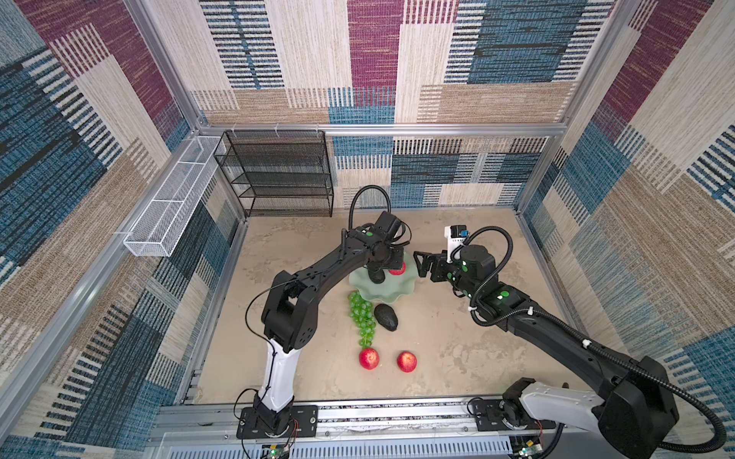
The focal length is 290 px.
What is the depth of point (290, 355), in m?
0.553
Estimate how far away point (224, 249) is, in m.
1.135
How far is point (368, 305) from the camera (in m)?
0.922
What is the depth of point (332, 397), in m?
0.787
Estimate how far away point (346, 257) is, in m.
0.613
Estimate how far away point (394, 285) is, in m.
0.992
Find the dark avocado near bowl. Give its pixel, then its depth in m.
(385, 314), 0.885 m
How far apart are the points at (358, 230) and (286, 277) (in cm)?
21.6
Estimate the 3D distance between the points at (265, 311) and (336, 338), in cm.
39.5
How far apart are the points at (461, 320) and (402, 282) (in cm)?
22.4
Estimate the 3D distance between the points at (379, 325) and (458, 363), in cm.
24.9
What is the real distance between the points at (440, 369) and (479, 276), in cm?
37.8
